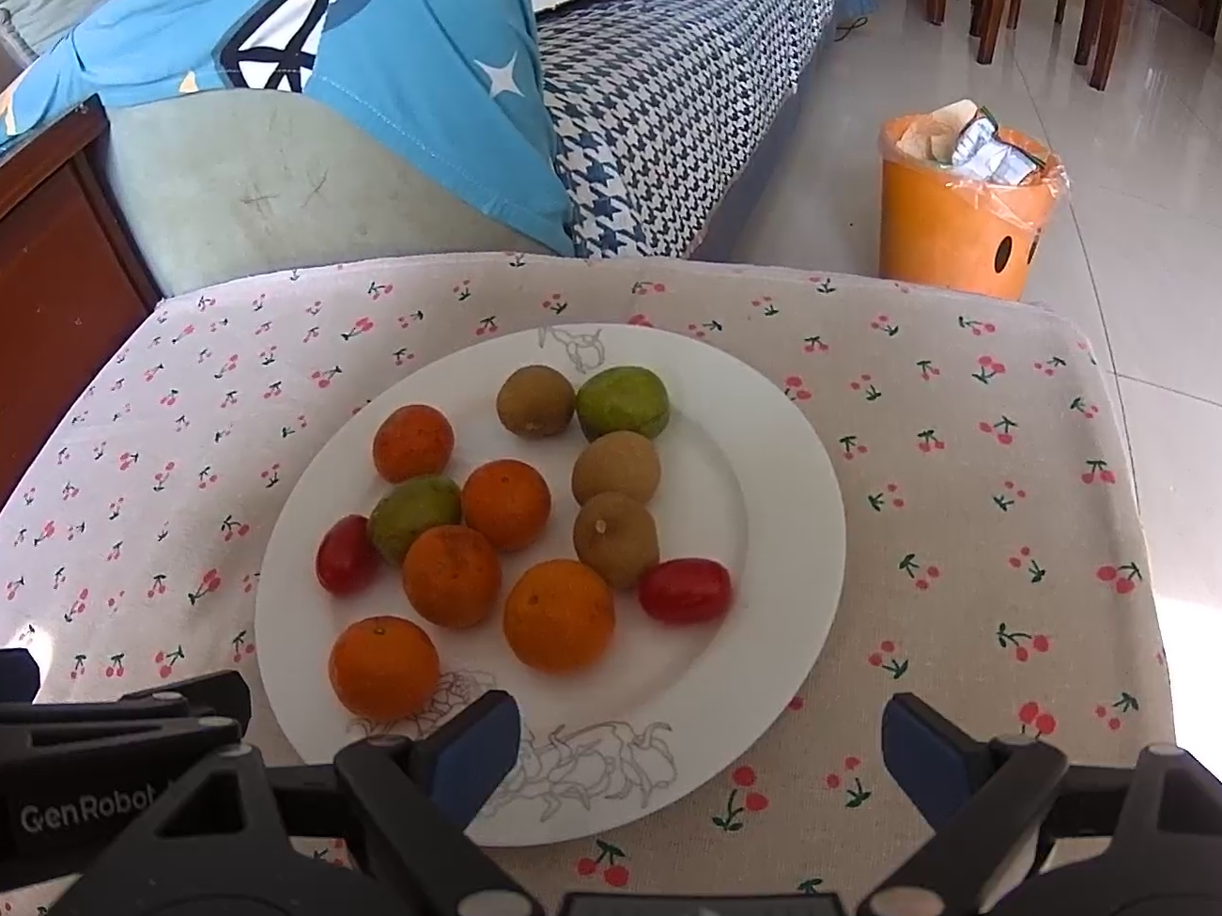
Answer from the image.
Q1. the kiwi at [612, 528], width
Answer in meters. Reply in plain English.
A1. The width of the kiwi at [612, 528] is 0.03 m.

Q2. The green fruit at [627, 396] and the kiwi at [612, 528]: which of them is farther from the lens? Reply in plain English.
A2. Of the green fruit at [627, 396] and the kiwi at [612, 528], the one farther from the camera is the green fruit.

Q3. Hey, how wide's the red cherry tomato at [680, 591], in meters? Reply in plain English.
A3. The estimated width of the red cherry tomato at [680, 591] is 0.02 m.

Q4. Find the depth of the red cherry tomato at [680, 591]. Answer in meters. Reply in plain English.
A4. The red cherry tomato at [680, 591] has a depth from the camera of 0.20 m.

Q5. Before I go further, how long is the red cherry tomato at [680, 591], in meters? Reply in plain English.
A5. The actual length of the red cherry tomato at [680, 591] is close to 0.03 m.

